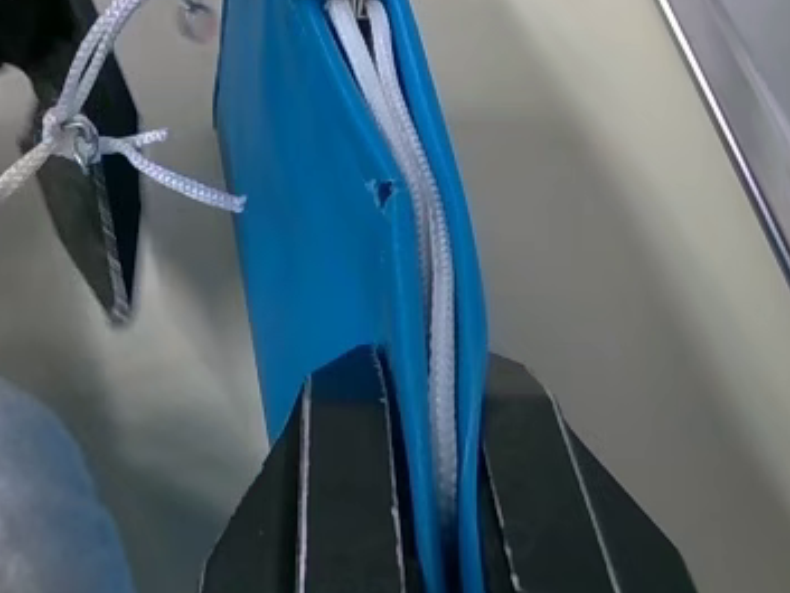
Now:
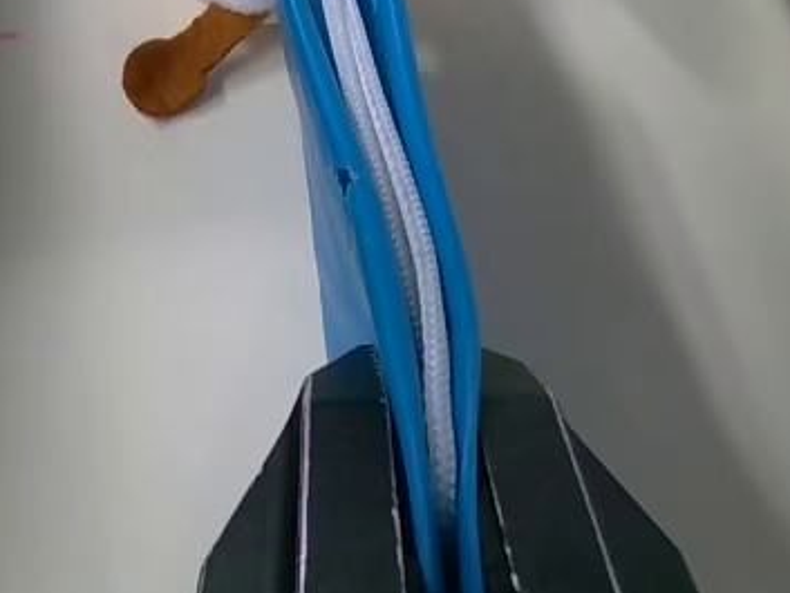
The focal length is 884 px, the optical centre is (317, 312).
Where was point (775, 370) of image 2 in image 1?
[637, 306]
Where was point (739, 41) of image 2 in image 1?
[600, 13]
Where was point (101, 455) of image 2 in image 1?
hidden
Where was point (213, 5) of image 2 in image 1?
moved
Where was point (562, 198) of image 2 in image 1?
hidden
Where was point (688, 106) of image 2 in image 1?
[554, 75]
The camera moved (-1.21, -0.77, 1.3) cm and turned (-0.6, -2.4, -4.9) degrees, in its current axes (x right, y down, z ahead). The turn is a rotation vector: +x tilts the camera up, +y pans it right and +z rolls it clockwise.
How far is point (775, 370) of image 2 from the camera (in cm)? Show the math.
In image 1: (637, 306)
Lens distortion: small
Without the rotation = (637, 306) rotated by (0.6, 2.4, 4.9) degrees = (679, 326)
Shift in x = 679 − 775 = -96 px
Pixels from centre = 679 − 317 = 362 px
Depth = (focal length × move right − pixels from centre × move ahead) / shift = (884 × (-1.21) − 362 × 1.3) / (-96) = (-1069.64 − 470.6) / (-96) = -1540.24 / (-96) = 16.0 cm
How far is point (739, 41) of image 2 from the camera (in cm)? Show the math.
In image 1: (600, 13)
Lens distortion: small
Without the rotation = (600, 13) rotated by (0.6, 2.4, 4.9) degrees = (668, 25)
Shift in x = 668 − 739 = -71 px
Pixels from centre = 668 − 317 = 351 px
Depth = (focal length × move right − pixels from centre × move ahead) / shift = (884 × (-1.21) − 351 × 1.3) / (-71) = (-1069.64 − 456.3) / (-71) = -1525.94 / (-71) = 21.5 cm
